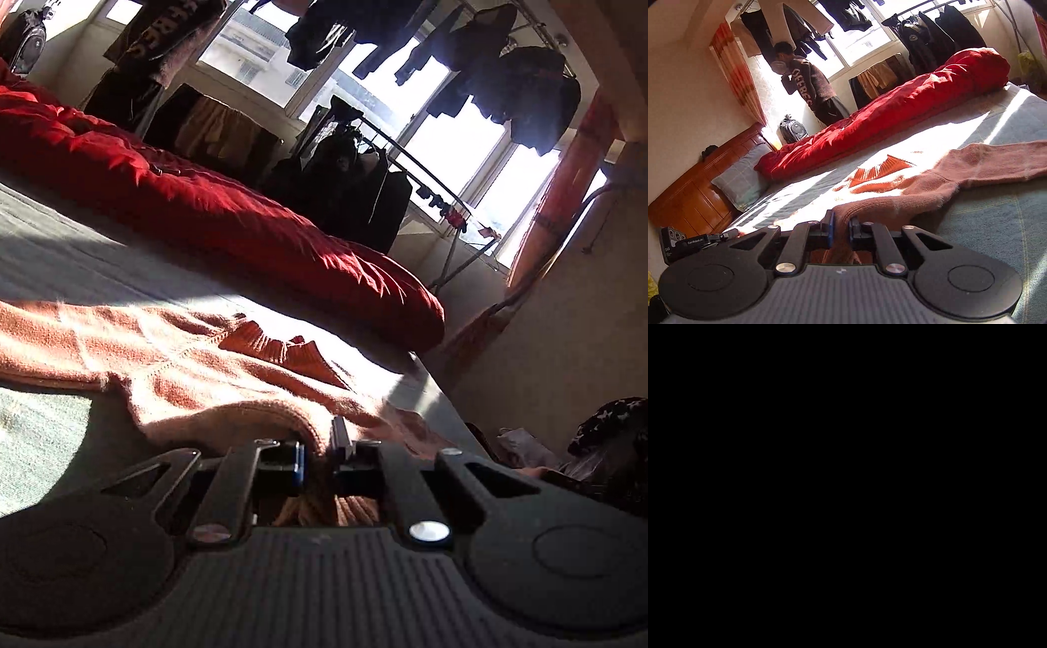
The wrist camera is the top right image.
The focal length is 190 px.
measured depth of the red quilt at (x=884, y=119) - 80.2cm
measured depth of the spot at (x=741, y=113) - 175.0cm
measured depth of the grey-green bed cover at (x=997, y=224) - 20.3cm
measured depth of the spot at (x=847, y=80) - 241.2cm
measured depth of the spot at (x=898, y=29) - 121.7cm
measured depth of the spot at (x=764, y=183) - 147.6cm
